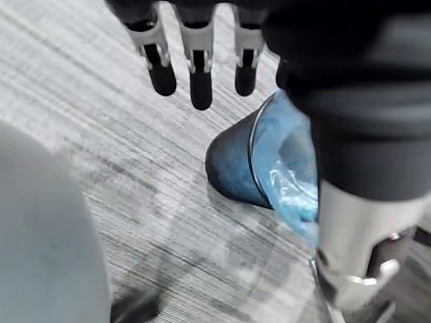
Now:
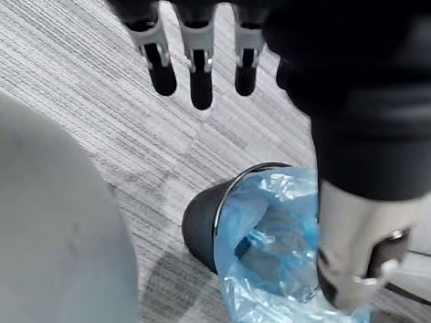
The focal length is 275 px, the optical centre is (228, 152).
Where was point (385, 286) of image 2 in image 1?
hidden
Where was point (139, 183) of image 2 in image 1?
[165, 120]
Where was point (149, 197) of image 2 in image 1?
[175, 134]
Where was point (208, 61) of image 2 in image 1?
on the gripper
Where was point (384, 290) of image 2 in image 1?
hidden
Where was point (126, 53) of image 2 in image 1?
out of view
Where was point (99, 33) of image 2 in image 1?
out of view
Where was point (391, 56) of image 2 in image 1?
on the gripper
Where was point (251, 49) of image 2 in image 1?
on the gripper
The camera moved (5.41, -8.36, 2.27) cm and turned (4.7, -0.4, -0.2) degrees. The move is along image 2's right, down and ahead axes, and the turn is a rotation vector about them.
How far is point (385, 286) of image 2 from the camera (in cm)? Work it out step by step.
In image 1: hidden, so can't triangulate
Depth by eye ≈ 77.9 cm
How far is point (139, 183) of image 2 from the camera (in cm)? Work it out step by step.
In image 1: (165, 120)
Lens distortion: small
Without the rotation = (165, 120) rotated by (-4.7, 0.4, 0.2) degrees = (167, 143)
Parallax in y = 143 - 183 = -40 px
Pixels from centre = 143 - 152 = -9 px
Depth = (focal length * move down - pixels from centre * move ahead) / parallax = (275 * (-8.36) - (-9) * 2.27) / (-40) = (-2299 - (-20.43)) / (-40) = -2278.57 / (-40) = 57.0 cm
